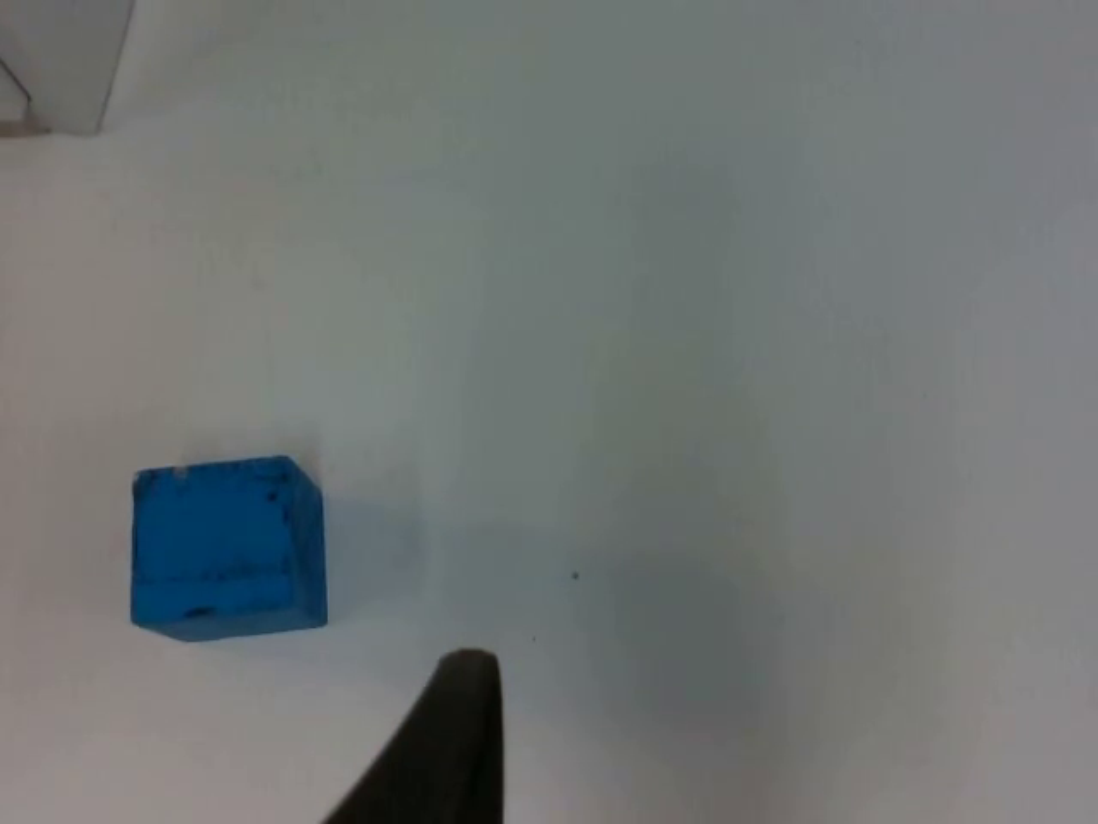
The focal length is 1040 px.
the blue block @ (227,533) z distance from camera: 329 mm
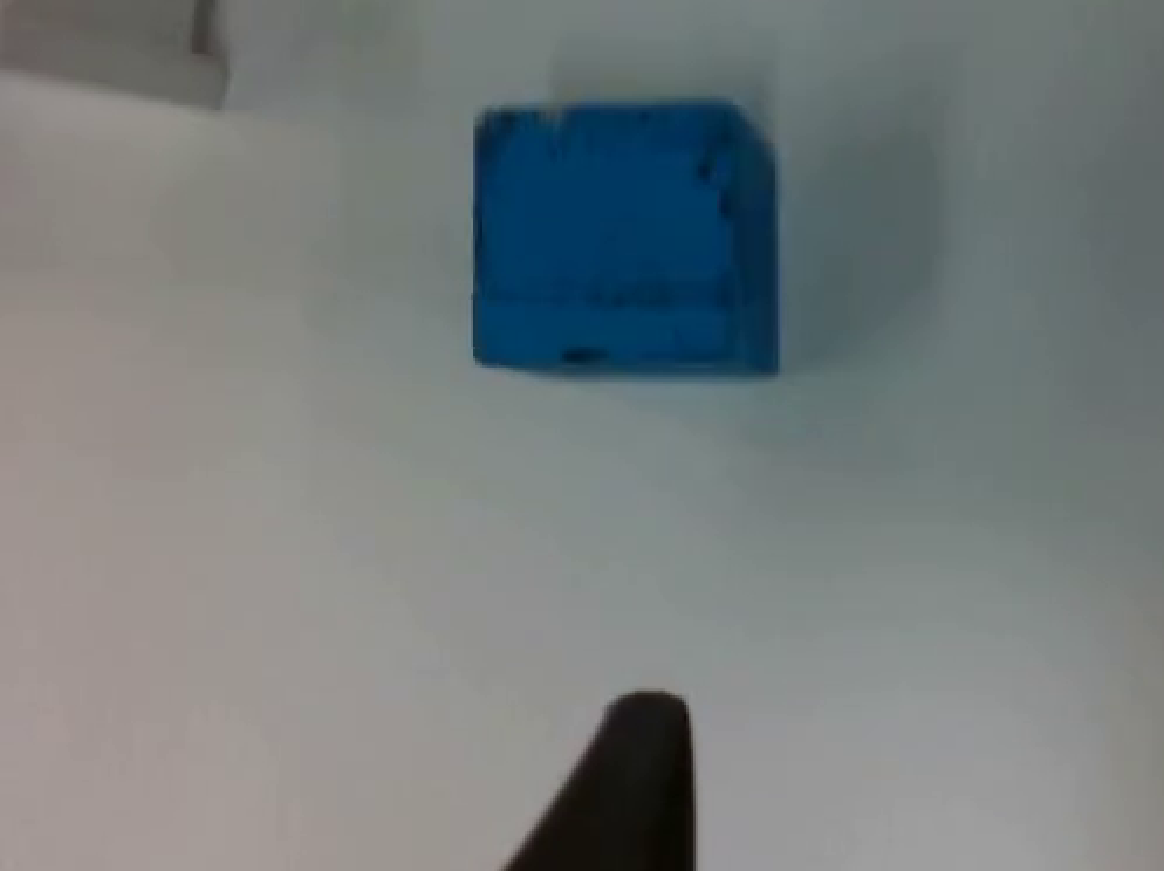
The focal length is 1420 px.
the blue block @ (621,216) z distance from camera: 261 mm
